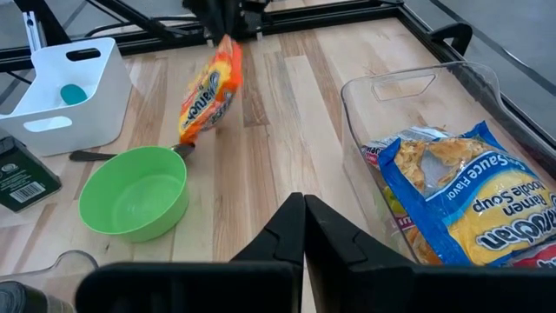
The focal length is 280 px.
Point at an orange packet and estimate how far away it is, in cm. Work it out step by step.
Pixel: (213, 89)
Endpoints: (180, 138), (241, 51)
Apparent size = √((241 − 180)² + (138 − 51)²) = 106 px
Physical size ≈ 13.6 cm
Depth = focal length × physical size / apparent size = 280 × 13.6 / 106 = 35.9 cm
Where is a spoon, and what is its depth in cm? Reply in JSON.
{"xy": [80, 156], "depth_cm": 41.4}
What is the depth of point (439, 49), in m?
0.507
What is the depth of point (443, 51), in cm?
49.9
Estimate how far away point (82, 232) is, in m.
0.332
